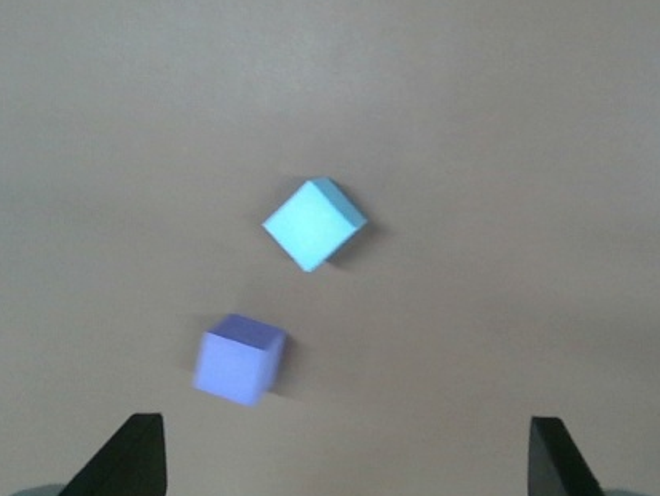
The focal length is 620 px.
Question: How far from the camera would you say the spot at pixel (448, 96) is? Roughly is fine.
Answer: From the lens, the spot at pixel (448, 96) is about 56 centimeters away.

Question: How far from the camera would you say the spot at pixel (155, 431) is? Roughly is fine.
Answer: From the lens, the spot at pixel (155, 431) is about 15 centimeters away.

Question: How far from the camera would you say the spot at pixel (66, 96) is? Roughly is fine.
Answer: From the lens, the spot at pixel (66, 96) is about 66 centimeters away.

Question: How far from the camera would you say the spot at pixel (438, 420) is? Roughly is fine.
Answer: From the lens, the spot at pixel (438, 420) is about 62 centimeters away.

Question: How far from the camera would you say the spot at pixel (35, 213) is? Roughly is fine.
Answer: From the lens, the spot at pixel (35, 213) is about 69 centimeters away.

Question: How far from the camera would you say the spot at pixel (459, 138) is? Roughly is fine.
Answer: From the lens, the spot at pixel (459, 138) is about 57 centimeters away.

